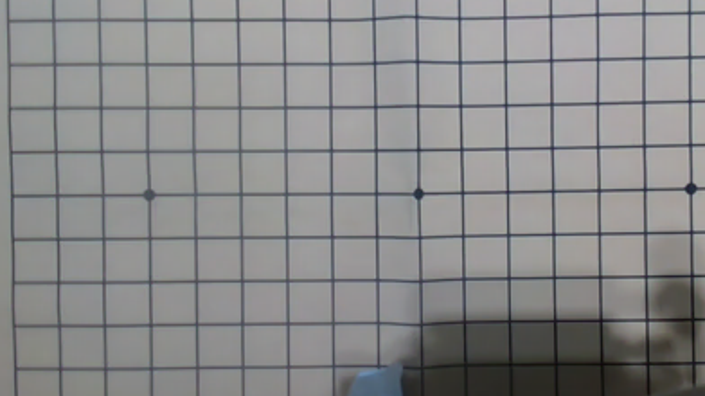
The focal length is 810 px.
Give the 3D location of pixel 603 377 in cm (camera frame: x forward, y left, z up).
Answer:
(41.8, -13.1, -9.3)

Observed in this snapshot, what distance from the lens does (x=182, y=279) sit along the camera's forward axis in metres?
0.434

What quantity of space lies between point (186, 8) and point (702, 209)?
287 millimetres

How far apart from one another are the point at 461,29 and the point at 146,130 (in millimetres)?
171

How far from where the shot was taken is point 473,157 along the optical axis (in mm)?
419

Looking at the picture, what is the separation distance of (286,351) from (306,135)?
0.372 ft

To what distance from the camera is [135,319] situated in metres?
0.437

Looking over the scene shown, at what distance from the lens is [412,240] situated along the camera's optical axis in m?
0.423

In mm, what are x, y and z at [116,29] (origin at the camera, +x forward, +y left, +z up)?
(432, 122, 87)

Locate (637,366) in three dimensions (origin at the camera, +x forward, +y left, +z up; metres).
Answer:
(0.417, -0.149, -0.088)

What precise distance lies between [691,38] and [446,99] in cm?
13.0

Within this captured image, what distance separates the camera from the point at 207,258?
43.3 cm

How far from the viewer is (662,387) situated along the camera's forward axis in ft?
1.365

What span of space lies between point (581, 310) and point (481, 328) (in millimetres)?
53

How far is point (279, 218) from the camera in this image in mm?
429

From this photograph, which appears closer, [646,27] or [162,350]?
[646,27]

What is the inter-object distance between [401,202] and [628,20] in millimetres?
150

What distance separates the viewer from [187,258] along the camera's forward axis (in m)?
0.433

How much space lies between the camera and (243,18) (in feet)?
1.398

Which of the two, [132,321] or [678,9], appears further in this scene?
[132,321]
